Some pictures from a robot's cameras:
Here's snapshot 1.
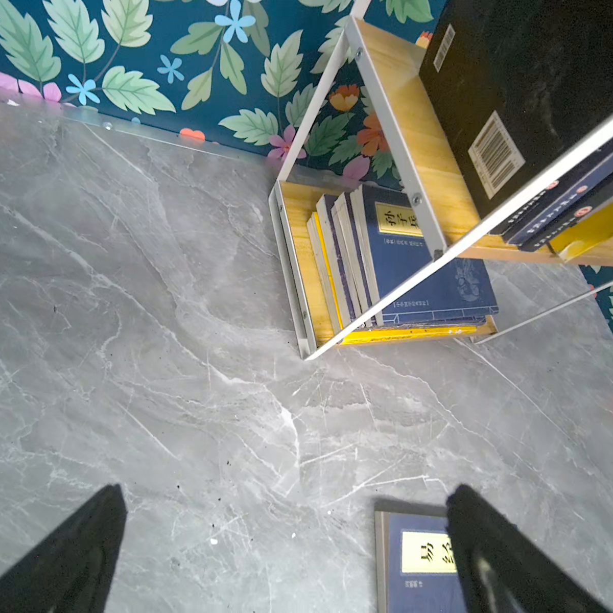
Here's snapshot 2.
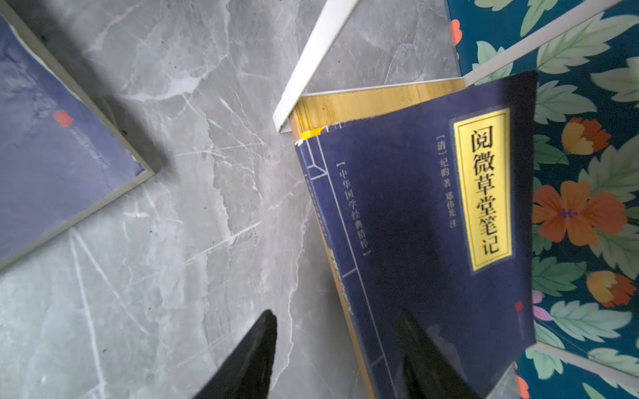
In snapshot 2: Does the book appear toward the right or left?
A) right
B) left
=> A)
